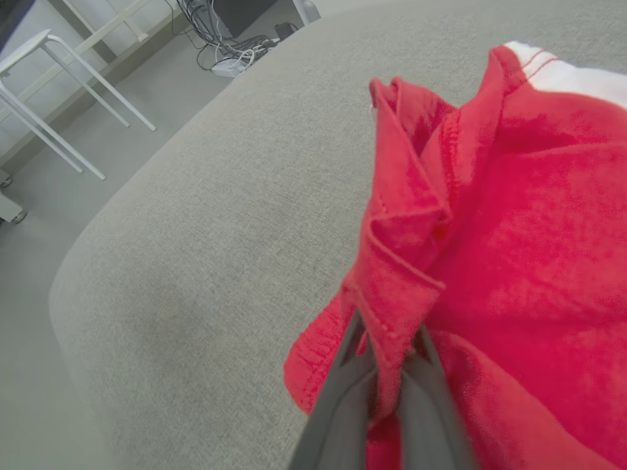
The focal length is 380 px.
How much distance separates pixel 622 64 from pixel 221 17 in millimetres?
2121

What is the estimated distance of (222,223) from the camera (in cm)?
28.3

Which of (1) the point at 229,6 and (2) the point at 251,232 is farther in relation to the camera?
(1) the point at 229,6

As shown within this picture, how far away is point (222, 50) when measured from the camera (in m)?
2.02

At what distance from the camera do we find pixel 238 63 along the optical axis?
71.70 inches

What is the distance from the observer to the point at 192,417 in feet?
0.65

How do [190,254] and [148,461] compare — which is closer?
[148,461]

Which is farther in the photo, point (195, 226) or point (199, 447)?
point (195, 226)

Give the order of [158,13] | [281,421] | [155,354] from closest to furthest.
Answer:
[281,421] < [155,354] < [158,13]

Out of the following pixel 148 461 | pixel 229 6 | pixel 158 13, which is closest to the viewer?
pixel 148 461

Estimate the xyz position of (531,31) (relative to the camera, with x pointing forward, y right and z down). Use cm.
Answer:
(24.4, 14.7, -13.9)

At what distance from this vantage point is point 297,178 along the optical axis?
0.27 metres

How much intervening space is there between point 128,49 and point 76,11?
298 millimetres

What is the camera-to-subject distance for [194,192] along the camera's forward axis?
1.109 feet

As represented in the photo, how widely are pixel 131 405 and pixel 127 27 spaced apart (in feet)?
9.50

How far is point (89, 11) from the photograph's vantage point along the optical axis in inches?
97.15

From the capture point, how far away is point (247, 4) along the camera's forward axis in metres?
2.08

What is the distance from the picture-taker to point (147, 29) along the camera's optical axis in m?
2.63

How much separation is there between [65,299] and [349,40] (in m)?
0.36

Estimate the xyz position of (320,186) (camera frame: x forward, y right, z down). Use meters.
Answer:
(0.246, 0.005, -0.031)

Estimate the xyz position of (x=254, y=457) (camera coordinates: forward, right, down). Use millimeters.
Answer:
(164, -27, 98)

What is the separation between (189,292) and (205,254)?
0.03 m

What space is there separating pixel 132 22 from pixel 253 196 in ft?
9.25
